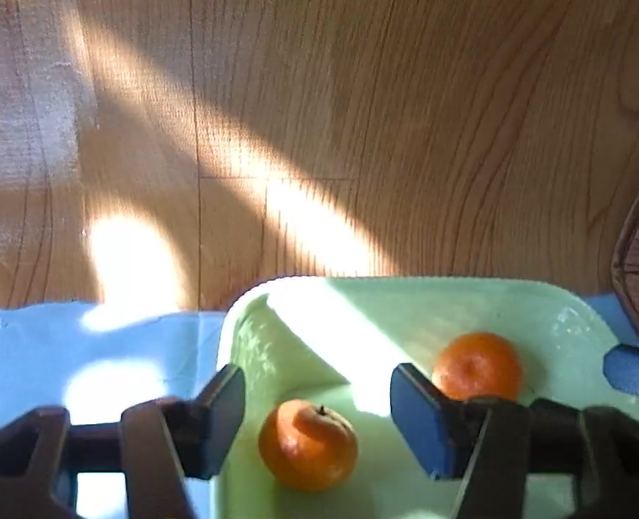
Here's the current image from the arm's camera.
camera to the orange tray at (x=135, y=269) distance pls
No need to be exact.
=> This photo doesn't show any orange tray.
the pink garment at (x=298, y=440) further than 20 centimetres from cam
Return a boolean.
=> I can't answer that: there isn't a pink garment in the photo.
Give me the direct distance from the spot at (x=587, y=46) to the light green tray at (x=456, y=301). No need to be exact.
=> 15 centimetres
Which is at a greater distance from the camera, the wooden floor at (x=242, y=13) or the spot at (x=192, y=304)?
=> the spot at (x=192, y=304)
